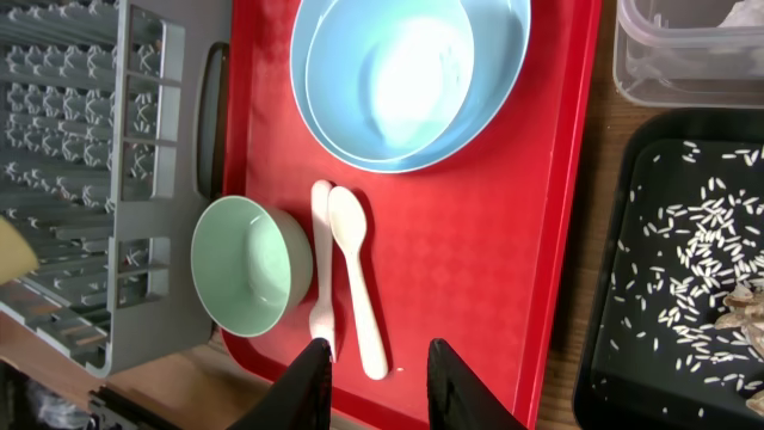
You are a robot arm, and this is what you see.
tool tip to the black tray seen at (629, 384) (cm)	22.1
